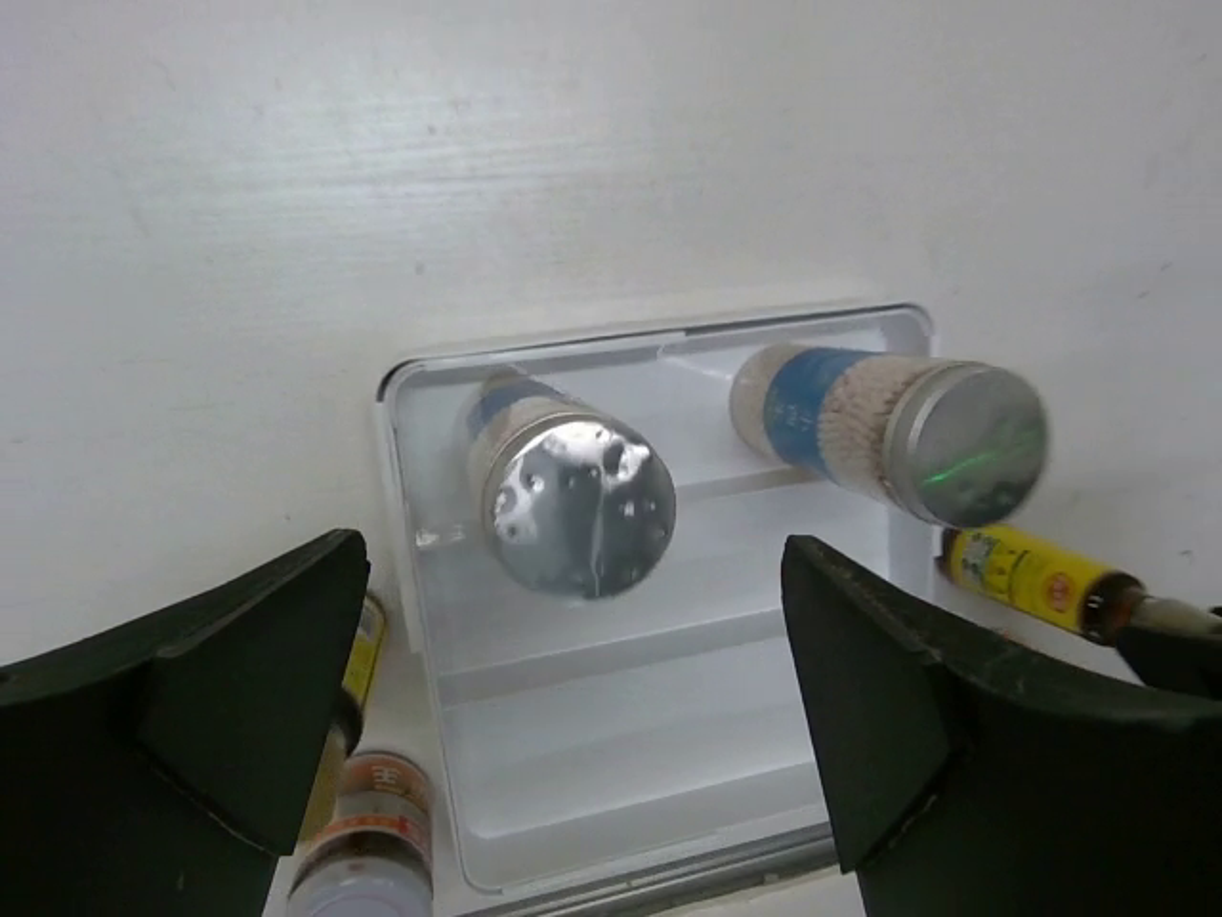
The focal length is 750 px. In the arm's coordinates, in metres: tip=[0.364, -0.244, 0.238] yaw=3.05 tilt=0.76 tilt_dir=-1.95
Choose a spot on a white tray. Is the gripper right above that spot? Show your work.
White tray: pixel (625, 734)
Going straight down, the gripper lands at: (518, 484)
Error right in the picture ≈ 0.078 m
Error up in the picture ≈ -0.174 m
Picture right, in the arm's axes = (cos(yaw), sin(yaw)) = (cos(3.05), sin(3.05)) = (-0.996, 0.091)
Picture up, in the arm's axes = (-sin(yaw), cos(yaw)) = (-0.091, -0.996)
Move = error right × picture right + error up × picture up = 0.078 × (-0.996, 0.091) + (-0.174) × (-0.091, -0.996) = (-0.062, 0.180) m
Goal = tip + move = (0.364, -0.244) + (-0.062, 0.180) = (0.302, -0.064) m
Length of the move = √((-0.062)² + 0.180²) = 0.190 m
Lined up (within 0.02 m)? 0.190 ≥ 0.02, so no
